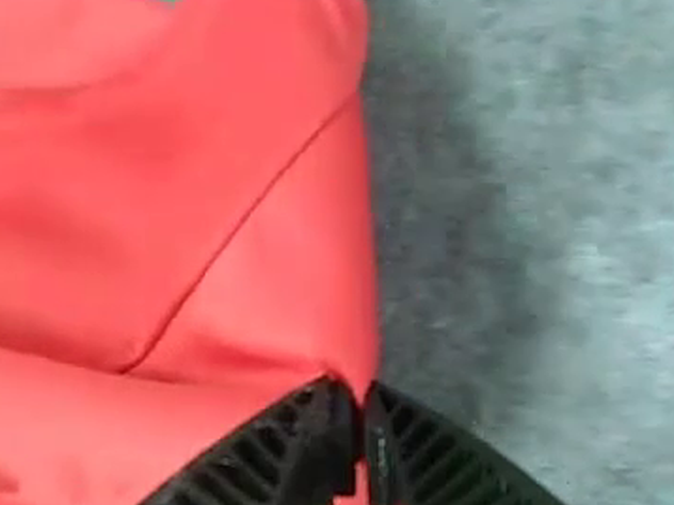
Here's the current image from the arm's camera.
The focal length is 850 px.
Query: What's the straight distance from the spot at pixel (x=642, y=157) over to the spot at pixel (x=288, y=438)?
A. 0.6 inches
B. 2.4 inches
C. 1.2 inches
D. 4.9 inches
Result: D.
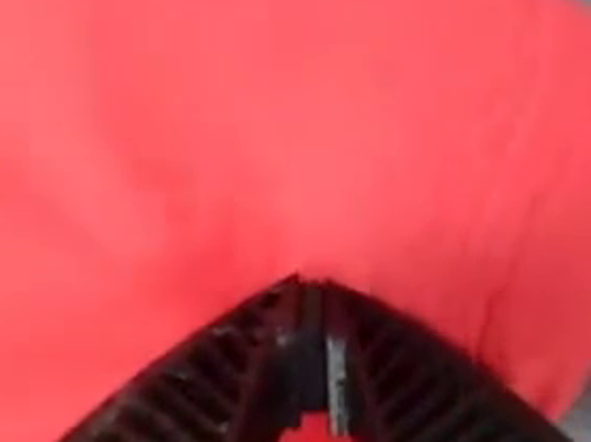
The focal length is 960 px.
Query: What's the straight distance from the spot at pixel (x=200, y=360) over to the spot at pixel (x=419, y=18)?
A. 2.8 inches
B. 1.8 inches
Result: B.
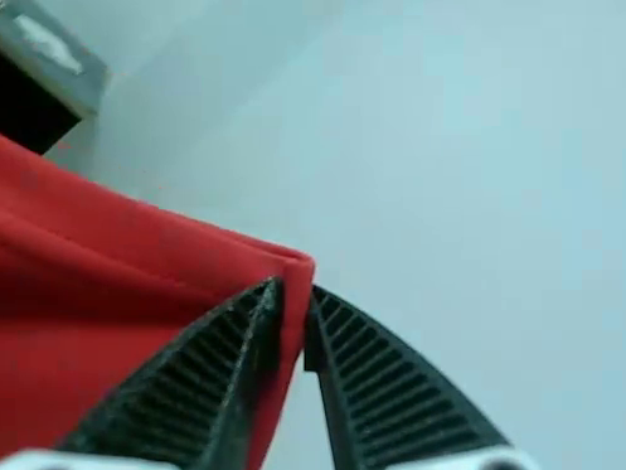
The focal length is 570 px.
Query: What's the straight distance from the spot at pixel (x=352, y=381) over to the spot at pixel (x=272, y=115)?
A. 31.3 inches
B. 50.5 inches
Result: A.
